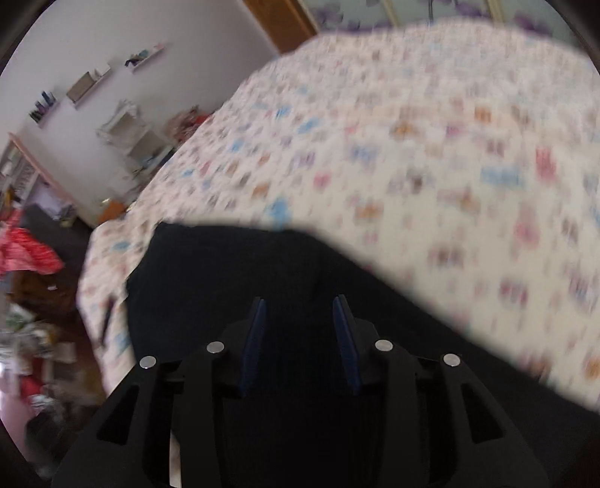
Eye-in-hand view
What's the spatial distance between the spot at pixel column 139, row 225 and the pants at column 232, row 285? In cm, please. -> That's roughly 41.1 cm.
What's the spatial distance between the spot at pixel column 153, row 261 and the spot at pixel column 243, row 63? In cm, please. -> That's roughly 289.0 cm.
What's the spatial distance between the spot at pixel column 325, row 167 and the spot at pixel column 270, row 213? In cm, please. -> That's roughly 8.8 cm.
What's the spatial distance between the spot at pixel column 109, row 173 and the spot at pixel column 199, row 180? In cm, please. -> That's roughly 187.2 cm.
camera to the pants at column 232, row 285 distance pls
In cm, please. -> Looks like 21.5 cm.
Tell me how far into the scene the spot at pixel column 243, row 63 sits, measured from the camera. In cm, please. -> About 210.7 cm from the camera.
